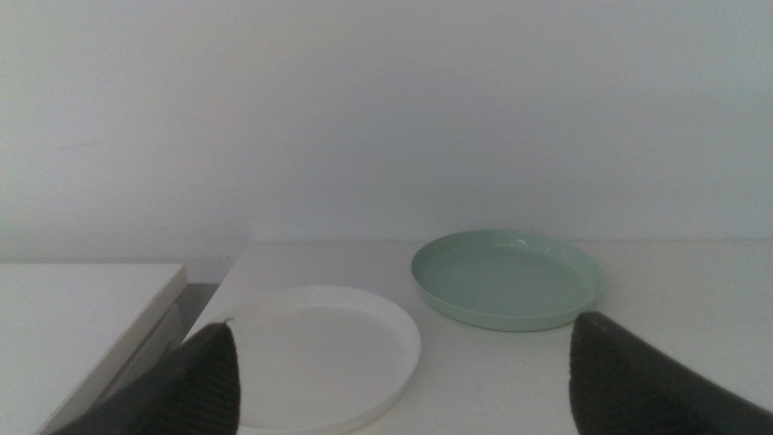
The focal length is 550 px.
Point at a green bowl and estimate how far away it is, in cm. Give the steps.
Location: (507, 280)
Edge pixels: (416, 280), (603, 280)
Apparent span = 603 - 416 = 187 px
Actual span ≈ 19.0 cm
Distance from the camera = focal length · actual span / apparent span = 550 · 19.0 / 187 = 55.9 cm
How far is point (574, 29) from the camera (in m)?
0.575
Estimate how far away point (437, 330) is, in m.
0.505
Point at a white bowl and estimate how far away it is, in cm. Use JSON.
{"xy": [313, 355], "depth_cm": 47.0}
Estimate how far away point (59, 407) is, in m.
0.421
